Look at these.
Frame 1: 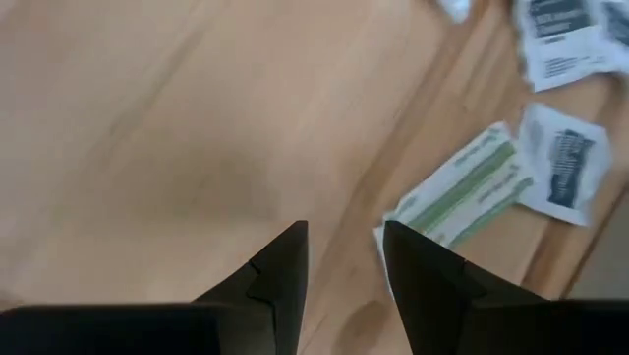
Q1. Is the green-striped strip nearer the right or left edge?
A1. Right.

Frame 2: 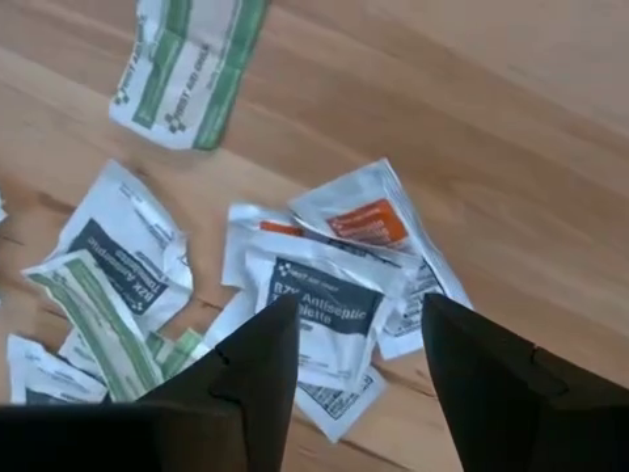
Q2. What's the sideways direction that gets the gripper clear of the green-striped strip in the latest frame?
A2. Right.

